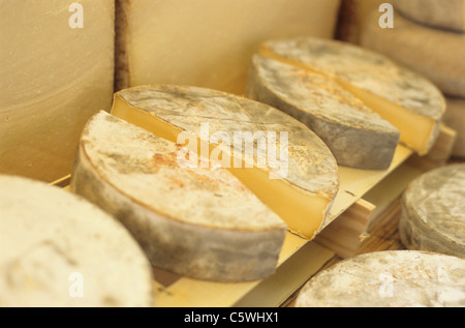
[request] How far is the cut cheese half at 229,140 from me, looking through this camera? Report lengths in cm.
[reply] 65.7 centimeters
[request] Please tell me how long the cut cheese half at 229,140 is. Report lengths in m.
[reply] 0.200 meters
